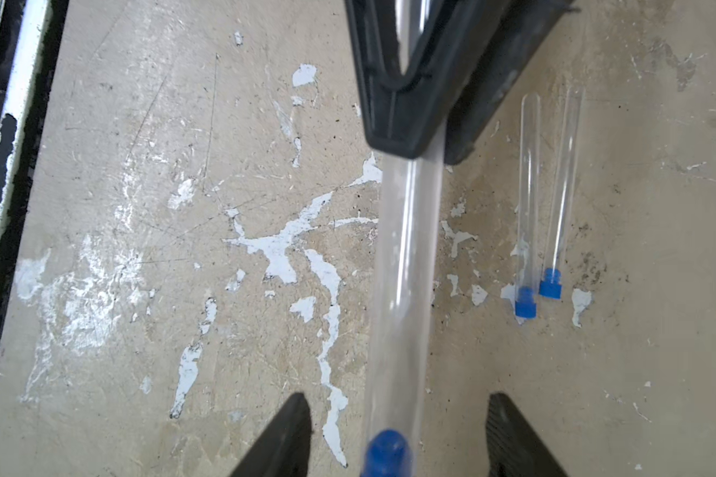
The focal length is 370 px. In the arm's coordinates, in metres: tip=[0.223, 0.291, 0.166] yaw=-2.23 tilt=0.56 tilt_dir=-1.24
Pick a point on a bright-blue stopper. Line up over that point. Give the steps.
Bright-blue stopper: at (386, 471)
Where the gripper would land: (400, 415)
Offset right in the image: about -0.006 m
Offset up in the image: about -0.011 m
Image right, in the arm's axes = (cos(yaw), sin(yaw)) = (cos(-2.23), sin(-2.23)) = (-0.612, -0.790)
Image up, in the arm's axes = (-sin(yaw), cos(yaw)) = (0.790, -0.612)
Move = offset right * image right + offset up * image up = -0.006 * (-0.612, -0.790) + (-0.011) * (0.790, -0.612) = (-0.005, 0.011) m
New position = tip + move = (0.223, 0.291) + (-0.005, 0.011) = (0.218, 0.302) m
Distance to move = sqrt((-0.005)^2 + 0.011^2) = 0.012 m
Lined up to begin with (within 0.02 m)? 0.012 < 0.02, so yes
